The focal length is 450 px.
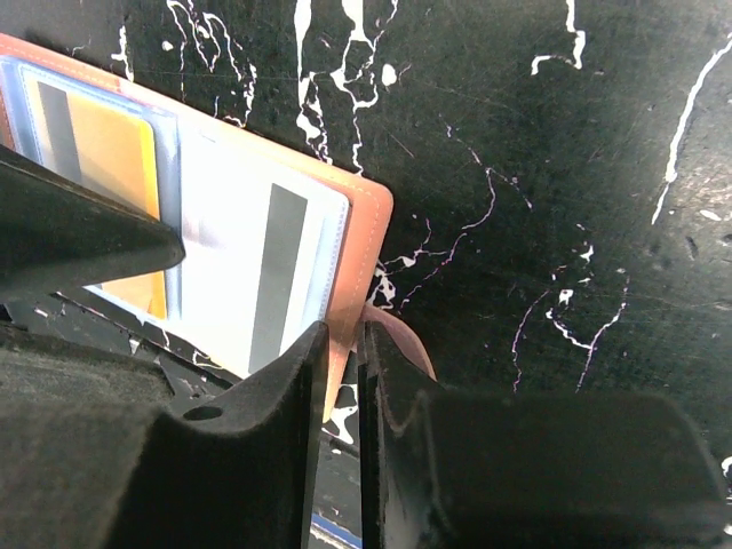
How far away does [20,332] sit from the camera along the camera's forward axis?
0.310 ft

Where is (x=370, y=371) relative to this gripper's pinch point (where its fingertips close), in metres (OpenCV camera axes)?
(0.009, 0.004, -0.046)

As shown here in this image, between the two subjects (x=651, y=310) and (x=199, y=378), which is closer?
(x=651, y=310)

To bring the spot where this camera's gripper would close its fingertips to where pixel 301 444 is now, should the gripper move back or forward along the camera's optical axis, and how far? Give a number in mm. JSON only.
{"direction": "back", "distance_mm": 56}

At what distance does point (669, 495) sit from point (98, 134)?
17.8 centimetres

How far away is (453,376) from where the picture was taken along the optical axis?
14.9cm

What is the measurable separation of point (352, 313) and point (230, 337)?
0.199 ft

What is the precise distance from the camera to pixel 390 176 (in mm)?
124

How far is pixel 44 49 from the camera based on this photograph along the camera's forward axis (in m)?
0.152

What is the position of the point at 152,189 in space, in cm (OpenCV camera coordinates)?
(-7.4, -3.1, 15.4)

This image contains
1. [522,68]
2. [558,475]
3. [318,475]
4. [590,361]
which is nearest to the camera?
[558,475]

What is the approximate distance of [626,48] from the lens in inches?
3.50

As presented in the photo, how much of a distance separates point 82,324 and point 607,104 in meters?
0.267

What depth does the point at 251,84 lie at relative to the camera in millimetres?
128

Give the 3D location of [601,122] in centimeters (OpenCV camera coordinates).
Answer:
(5.1, -3.4, 9.7)

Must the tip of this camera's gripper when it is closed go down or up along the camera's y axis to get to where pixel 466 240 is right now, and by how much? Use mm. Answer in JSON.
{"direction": "up", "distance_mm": 27}

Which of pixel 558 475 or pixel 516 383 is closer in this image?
pixel 558 475

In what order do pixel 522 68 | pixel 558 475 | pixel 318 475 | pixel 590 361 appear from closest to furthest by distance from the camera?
pixel 558 475, pixel 522 68, pixel 590 361, pixel 318 475

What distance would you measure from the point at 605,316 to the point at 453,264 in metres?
0.042

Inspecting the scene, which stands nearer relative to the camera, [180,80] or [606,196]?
[606,196]

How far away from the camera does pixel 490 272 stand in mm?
125

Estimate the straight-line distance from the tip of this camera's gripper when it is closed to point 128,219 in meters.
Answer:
0.081

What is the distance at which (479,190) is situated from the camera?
115 millimetres

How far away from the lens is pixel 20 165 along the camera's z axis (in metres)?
0.137

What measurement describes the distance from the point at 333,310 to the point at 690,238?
0.099 metres

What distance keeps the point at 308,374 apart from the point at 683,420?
80 mm

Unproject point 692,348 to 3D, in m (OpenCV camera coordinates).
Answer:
(0.082, 0.017, 0.112)
